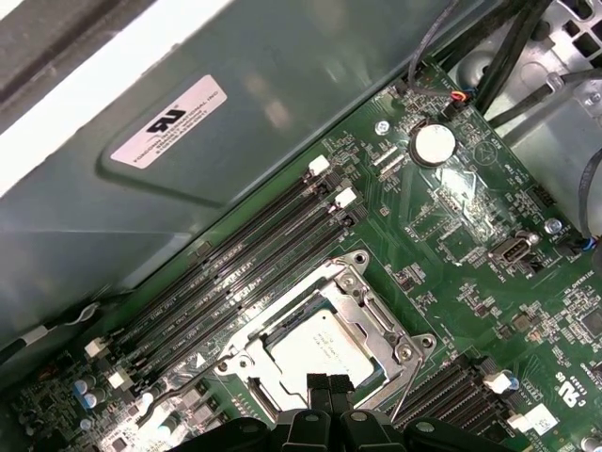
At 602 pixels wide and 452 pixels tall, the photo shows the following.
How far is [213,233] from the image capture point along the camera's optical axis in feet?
0.659

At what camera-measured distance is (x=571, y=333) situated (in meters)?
0.188

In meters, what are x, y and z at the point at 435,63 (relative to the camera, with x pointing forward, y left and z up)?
(0.195, -0.072, 0.088)

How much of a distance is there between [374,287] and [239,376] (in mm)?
85

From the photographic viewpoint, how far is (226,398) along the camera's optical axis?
200 millimetres

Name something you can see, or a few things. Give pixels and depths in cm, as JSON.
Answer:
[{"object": "cpu cover", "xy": [372, 299], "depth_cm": 19.0}]

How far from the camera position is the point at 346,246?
197 mm

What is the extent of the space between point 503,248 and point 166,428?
0.646 ft

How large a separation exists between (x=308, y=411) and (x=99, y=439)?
6.24 inches

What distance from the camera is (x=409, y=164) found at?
19.5 cm

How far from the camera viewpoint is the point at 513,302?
19.1 centimetres

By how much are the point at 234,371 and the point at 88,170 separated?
14.6 centimetres

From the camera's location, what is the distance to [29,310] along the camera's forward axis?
138 mm

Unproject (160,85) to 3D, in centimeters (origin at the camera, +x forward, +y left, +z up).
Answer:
(7.4, 2.8, 2.9)

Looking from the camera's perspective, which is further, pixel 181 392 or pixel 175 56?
pixel 181 392

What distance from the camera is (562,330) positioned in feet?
0.619

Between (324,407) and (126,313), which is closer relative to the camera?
(324,407)
